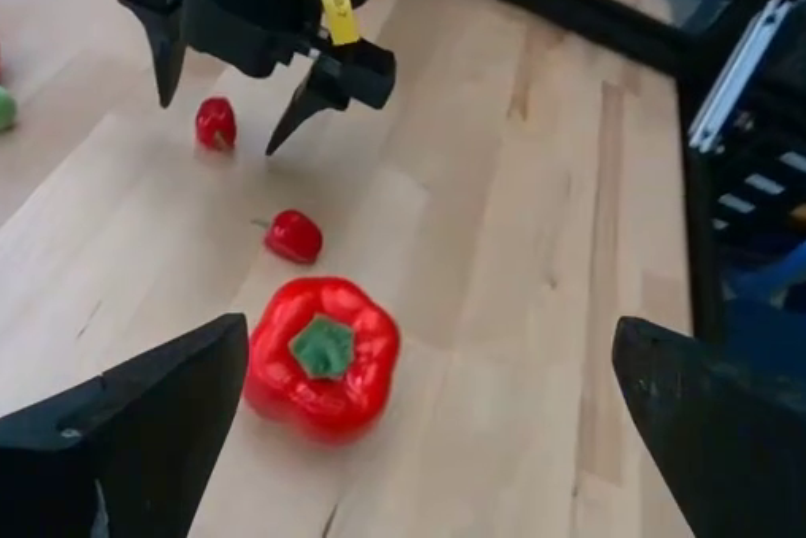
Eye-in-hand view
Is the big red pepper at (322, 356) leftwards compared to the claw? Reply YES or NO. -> YES.
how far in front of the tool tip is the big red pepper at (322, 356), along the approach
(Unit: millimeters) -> 104
